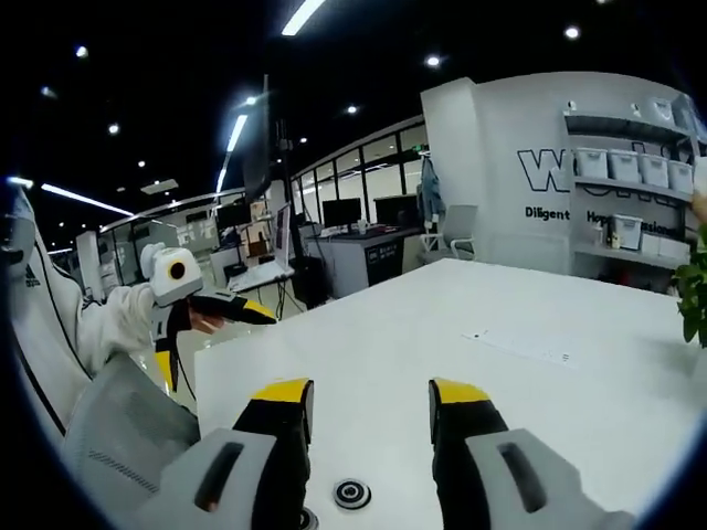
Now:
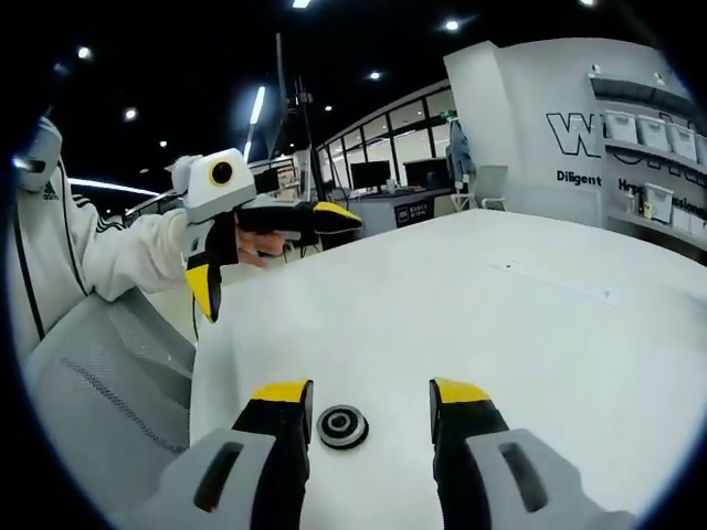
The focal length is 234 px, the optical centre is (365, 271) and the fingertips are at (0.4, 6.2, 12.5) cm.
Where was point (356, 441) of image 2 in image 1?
[363, 503]
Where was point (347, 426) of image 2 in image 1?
[356, 494]
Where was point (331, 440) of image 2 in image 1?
[344, 503]
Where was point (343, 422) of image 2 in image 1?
[352, 491]
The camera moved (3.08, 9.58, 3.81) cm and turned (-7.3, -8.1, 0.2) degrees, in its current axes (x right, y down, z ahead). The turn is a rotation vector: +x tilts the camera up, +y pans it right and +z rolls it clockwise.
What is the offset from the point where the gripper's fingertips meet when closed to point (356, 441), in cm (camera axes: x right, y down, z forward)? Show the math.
In image 1: (363, 503)
Lens distortion: large, but it mostly cancels out here
With the camera's turn undone = (363, 503) rotated by (7.3, 8.1, -0.2) degrees = (395, 452)
Disparity in x = 395 - 356 = 39 px
Pixels from centre = 395 - 365 = 30 px
Depth = (focal length * move right - pixels from centre * move ahead) / disparity = (234 * 3.08 - 30 * 3.81) / 39 = (720.72 - 114.3) / 39 = 606.42 / 39 = 15.5 cm
Right of the camera ~ -0.8 cm
Down from the camera ~ 14.0 cm
From the fingertips = (right, down, depth) - fingertips = (-0.8, 14.0, 15.5) - (0.4, 6.2, 12.5) = (-1.2, 7.8, 3.0) cm
Would closing now pinch that exact spot? no
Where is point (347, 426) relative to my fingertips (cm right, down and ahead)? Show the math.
In image 1: (356, 494)
Lens distortion: large, but it mostly cancels out here
With the camera's turn undone = (356, 494) rotated by (7.3, 8.1, -0.2) degrees = (389, 444)
Disparity in x = 389 - 347 = 42 px
Pixels from centre = 389 - 365 = 24 px
Depth = (focal length * move right - pixels from centre * move ahead) / disparity = (234 * 3.08 - 24 * 3.81) / 42 = (720.72 - 91.44) / 42 = 629.28 / 42 = 15.0 cm
Right of the camera ~ -1.4 cm
Down from the camera ~ 11.9 cm
From the fingertips = (right, down, depth) - fingertips = (-1.4, 11.9, 15.0) - (0.4, 6.2, 12.5) = (-1.8, 5.7, 2.5) cm
Would closing now pinch that exact spot? no
